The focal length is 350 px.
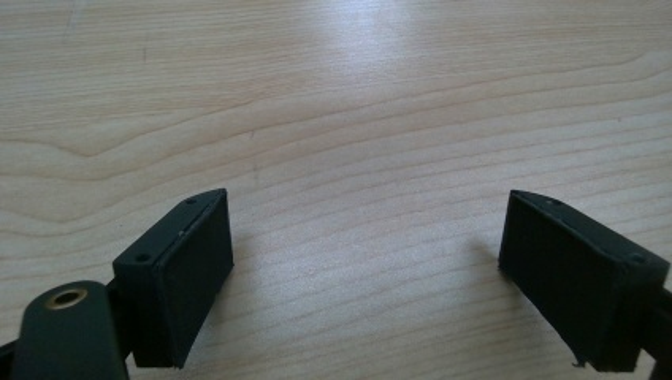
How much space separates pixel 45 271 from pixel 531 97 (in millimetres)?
176

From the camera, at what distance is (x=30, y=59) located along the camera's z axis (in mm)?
144

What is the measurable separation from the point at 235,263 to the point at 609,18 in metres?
0.19

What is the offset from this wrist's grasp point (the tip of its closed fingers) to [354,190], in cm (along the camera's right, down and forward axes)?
(-0.4, -0.7, 0.0)

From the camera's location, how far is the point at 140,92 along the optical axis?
0.442 feet

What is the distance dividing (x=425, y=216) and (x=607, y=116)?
0.08 meters

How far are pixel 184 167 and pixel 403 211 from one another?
76mm

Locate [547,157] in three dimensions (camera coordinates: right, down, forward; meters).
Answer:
(0.074, -0.011, 0.120)

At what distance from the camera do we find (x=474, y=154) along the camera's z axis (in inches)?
4.74

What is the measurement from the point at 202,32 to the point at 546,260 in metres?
0.16

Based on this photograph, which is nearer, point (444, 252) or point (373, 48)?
point (444, 252)

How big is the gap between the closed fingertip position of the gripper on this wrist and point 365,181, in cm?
1.1

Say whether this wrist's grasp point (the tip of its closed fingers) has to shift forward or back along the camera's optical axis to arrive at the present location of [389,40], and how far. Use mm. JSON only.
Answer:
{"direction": "forward", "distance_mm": 34}

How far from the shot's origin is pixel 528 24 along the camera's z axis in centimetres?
15.3

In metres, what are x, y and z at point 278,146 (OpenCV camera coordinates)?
(-0.021, -0.016, 0.122)

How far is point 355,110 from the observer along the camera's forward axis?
130 mm

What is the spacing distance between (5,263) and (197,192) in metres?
0.06

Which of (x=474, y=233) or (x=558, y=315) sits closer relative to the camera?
(x=558, y=315)

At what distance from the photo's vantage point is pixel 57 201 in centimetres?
11.2

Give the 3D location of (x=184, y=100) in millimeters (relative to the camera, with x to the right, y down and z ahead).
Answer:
(-59, -35, 133)

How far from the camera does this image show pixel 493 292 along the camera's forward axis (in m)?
0.10

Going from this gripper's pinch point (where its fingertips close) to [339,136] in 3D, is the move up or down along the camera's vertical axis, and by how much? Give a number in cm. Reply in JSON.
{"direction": "up", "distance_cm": 2.7}

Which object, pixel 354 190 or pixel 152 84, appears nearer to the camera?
pixel 354 190

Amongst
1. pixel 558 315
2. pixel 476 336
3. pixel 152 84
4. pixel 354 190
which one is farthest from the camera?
pixel 152 84

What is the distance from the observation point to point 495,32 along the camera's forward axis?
15.1 centimetres

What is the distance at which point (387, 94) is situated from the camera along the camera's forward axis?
5.26 inches

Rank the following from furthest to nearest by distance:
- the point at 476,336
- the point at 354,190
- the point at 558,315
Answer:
the point at 354,190
the point at 476,336
the point at 558,315
